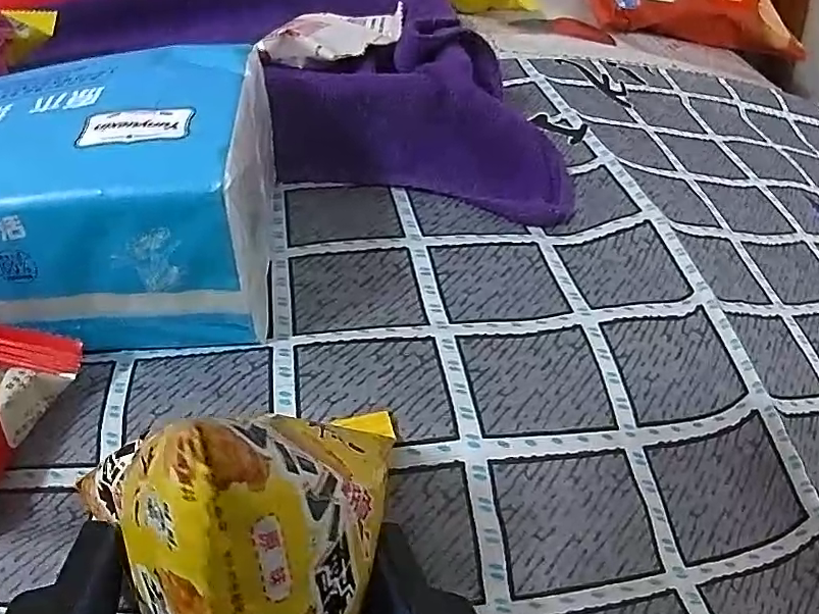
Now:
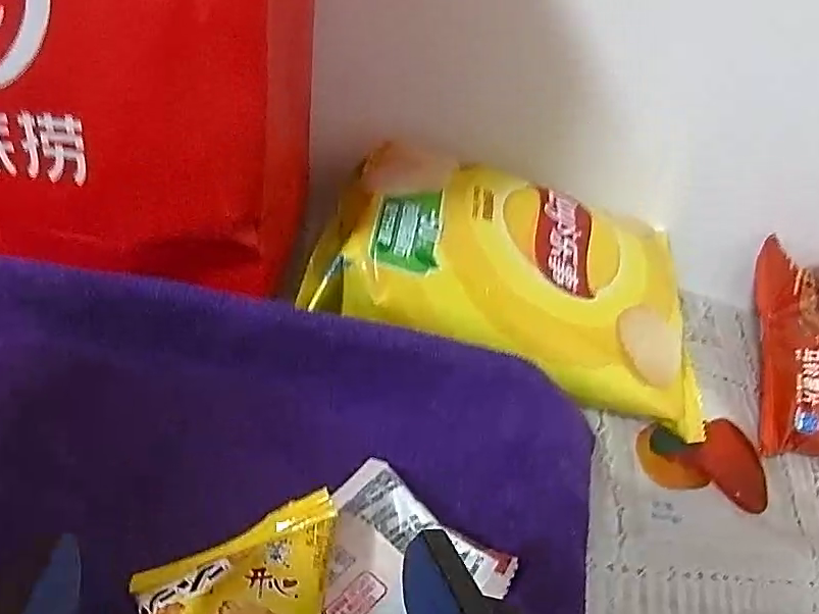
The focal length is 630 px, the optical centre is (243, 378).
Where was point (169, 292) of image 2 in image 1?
out of view
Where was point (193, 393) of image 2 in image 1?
[194, 28]
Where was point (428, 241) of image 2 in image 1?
out of view
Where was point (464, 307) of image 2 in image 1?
out of view
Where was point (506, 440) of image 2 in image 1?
out of view
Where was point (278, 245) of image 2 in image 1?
out of view
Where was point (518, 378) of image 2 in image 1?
out of view
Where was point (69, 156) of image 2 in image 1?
out of view
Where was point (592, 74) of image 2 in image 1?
out of view
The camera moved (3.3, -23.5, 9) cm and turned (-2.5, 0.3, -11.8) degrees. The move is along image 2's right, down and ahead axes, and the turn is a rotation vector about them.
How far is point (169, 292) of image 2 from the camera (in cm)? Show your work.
Match in image 1: out of view, so can't triangulate
Estimated depth ≈ 23.6 cm
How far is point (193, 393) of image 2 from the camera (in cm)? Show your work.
Match in image 1: (194, 28)
Lens distortion: too large to triangulate
Estimated depth ≈ 24.1 cm
